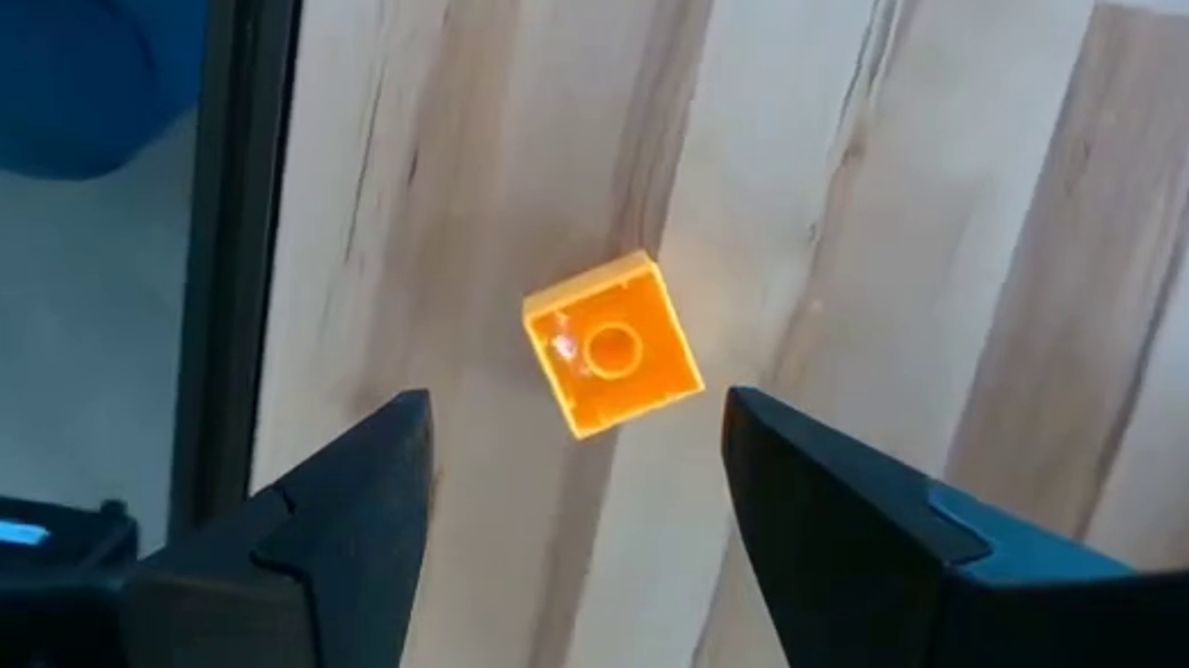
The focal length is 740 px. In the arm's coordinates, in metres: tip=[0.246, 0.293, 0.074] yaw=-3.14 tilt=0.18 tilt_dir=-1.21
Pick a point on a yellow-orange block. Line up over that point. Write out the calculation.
Yellow-orange block: at (601, 322)
Spot straight below the gripper: (579, 330)
Gap right in the picture ≈ 0.005 m
Gap up in the picture ≈ 0.002 m
Picture right, in the arm's axes = (cos(yaw), sin(yaw)) = (cos(-3.14), sin(-3.14)) = (-1.000, -0.002)
Picture up, in the arm's axes = (-sin(yaw), cos(yaw)) = (0.002, -1.000)
Move = gap right × picture right + gap up × picture up = 0.005 × (-1.000, -0.002) + 0.002 × (0.002, -1.000) = (-0.005, -0.002) m
Goal = tip + move = (0.246, 0.293) + (-0.005, -0.002) = (0.241, 0.291) m
Length of the move = √((-0.005)² + (-0.002)²) = 0.005 m
Lined up before moving (within 0.02 m)? 0.005 < 0.02, so yes
